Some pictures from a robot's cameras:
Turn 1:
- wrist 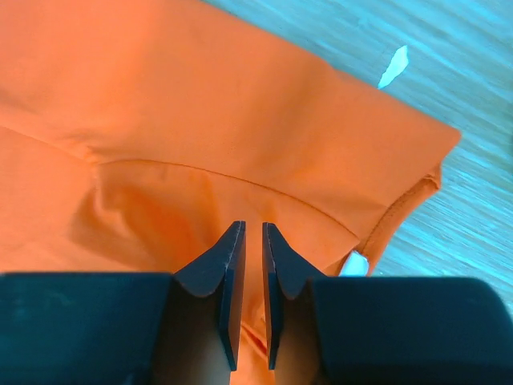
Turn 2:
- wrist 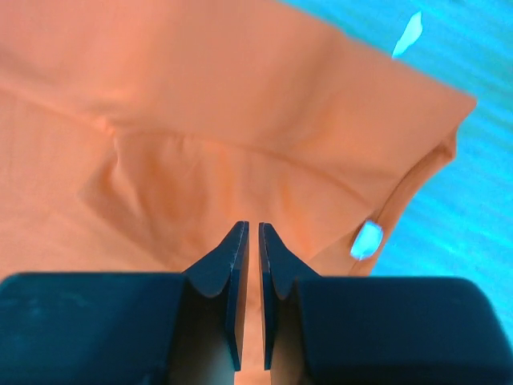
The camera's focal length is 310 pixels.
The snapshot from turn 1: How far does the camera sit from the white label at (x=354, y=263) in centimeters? approx. 22.2 cm
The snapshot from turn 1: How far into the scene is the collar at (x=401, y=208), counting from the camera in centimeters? approx. 21.7 cm
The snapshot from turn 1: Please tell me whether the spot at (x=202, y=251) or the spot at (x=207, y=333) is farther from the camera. the spot at (x=202, y=251)
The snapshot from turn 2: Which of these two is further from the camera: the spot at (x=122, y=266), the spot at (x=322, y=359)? the spot at (x=122, y=266)
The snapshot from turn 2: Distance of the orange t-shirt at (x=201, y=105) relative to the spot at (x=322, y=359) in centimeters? approx. 20.0 cm
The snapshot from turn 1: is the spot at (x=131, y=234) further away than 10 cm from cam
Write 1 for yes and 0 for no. 1
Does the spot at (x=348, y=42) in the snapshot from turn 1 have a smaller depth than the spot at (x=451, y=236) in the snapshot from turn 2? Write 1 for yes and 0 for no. 1
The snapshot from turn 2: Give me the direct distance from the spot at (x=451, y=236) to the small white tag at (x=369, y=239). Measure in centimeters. approx. 6.3 cm
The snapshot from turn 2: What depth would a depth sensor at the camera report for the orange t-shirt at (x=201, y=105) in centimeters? approx. 21.2 cm
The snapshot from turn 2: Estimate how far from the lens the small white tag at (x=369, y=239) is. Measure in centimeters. approx. 22.4 cm
